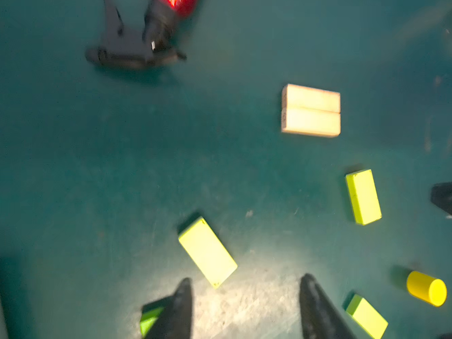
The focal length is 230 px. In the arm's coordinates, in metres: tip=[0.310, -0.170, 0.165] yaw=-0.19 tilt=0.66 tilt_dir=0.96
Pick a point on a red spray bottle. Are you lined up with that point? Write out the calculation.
Red spray bottle: at (131, 48)
Where the gripper would land if lowered vertically: (200, 226)
Error right in the image: about -0.070 m
Error up in the image: about 0.157 m
Image right, in the arm's axes = (cos(yaw), sin(yaw)) = (cos(-0.19), sin(-0.19)) = (0.982, -0.189)
Image up, in the arm's axes = (-sin(yaw), cos(yaw)) = (0.189, 0.982)
Move = error right * image right + error up * image up = -0.070 * (0.982, -0.189) + 0.157 * (0.189, 0.982) = (-0.039, 0.167) m
Goal = tip + move = (0.310, -0.170) + (-0.039, 0.167) = (0.271, -0.003) m
Distance to move = sqrt((-0.039)^2 + 0.167^2) = 0.171 m
Lined up (within 0.02 m)? 0.171 >= 0.02, so no
